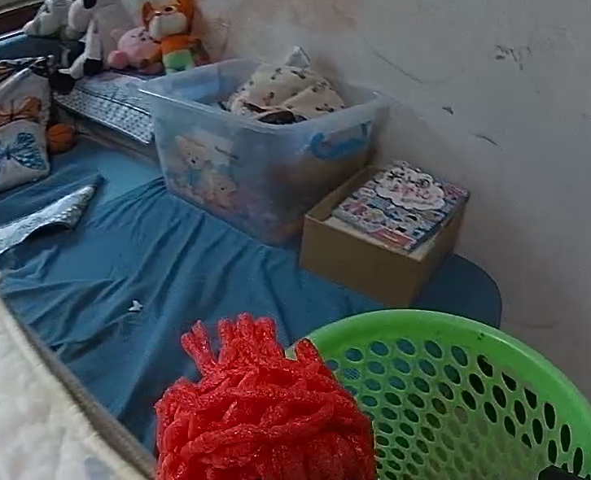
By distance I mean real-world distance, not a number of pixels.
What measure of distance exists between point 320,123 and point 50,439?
0.684 metres

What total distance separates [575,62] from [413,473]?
2.215 feet

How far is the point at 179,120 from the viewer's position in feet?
3.141

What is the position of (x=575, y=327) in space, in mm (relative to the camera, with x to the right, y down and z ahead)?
(534, 139, 839)

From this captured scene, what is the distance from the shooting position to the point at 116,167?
4.036ft

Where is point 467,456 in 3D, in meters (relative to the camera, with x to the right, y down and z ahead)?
(0.163, 0.195, 0.415)

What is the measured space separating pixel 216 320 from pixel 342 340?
426 mm

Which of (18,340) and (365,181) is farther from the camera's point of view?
(365,181)

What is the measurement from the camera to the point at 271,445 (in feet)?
0.356

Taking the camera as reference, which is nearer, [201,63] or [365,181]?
[365,181]

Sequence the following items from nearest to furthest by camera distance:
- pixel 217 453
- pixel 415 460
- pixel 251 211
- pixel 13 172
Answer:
pixel 217 453 < pixel 415 460 < pixel 251 211 < pixel 13 172

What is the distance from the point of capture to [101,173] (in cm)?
120.0

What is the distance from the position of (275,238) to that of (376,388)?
54.1 centimetres

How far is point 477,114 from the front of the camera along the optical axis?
855mm

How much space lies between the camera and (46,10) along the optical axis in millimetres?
1354

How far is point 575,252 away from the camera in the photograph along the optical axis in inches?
31.53

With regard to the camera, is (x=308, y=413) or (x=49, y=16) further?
(x=49, y=16)

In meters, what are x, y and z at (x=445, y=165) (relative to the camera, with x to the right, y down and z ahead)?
(0.286, -0.154, 0.940)

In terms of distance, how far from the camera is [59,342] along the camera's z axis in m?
0.712

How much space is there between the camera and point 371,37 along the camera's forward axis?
3.102 feet

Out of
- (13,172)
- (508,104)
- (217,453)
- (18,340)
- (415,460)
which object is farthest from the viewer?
(13,172)

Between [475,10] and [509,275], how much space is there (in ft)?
1.659

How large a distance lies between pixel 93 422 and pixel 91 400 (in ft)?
0.078
